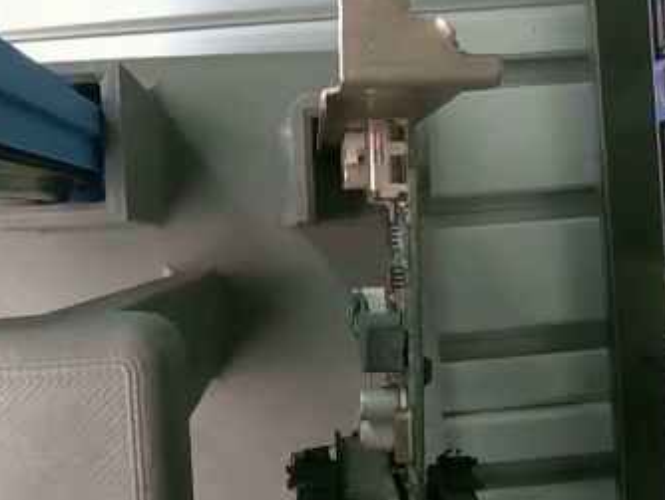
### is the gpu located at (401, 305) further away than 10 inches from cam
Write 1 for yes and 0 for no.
0

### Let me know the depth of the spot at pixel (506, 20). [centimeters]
About 23.0 centimeters from the camera.

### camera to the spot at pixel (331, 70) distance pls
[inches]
About 8.9 inches.

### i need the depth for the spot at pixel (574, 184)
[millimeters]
Approximately 232 millimeters.

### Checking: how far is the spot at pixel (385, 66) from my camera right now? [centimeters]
Maybe 10.9 centimeters.

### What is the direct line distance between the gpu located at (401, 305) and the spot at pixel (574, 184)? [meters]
Close to 0.108 meters.

